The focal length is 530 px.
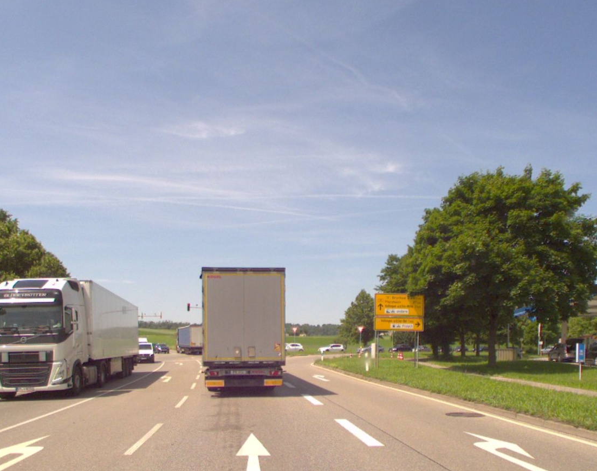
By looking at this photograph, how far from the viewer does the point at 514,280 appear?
2672 centimetres

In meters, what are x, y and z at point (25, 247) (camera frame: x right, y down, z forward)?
(-18.06, 0.74, 33.94)

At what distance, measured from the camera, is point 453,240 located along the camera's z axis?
29.8 meters

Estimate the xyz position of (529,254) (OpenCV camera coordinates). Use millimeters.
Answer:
(11846, 1119, 28661)

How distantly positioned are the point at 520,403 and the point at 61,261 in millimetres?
31274

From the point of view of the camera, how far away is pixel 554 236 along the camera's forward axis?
28.4m

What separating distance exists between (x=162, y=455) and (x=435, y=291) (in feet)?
79.4

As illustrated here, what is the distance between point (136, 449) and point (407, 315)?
2364 cm

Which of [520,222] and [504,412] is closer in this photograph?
[504,412]

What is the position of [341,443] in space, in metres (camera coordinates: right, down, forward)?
(0.68, 3.25, 8.01)

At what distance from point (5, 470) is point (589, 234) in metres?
29.6

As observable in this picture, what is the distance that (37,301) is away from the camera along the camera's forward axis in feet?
52.2

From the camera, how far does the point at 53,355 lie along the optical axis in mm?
15568

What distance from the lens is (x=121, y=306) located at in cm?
2483

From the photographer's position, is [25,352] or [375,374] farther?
[375,374]

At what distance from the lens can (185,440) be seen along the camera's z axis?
322 inches

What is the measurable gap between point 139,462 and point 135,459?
0.27m

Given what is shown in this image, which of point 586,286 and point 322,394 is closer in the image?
point 322,394

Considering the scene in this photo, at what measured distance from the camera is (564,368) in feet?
95.8

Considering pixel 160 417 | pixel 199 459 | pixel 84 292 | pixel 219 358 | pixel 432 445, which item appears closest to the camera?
pixel 199 459

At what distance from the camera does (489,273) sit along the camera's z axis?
93.3 ft

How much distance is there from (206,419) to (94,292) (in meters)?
10.3

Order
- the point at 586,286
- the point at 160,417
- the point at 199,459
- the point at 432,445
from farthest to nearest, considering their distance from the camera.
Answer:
1. the point at 586,286
2. the point at 160,417
3. the point at 432,445
4. the point at 199,459
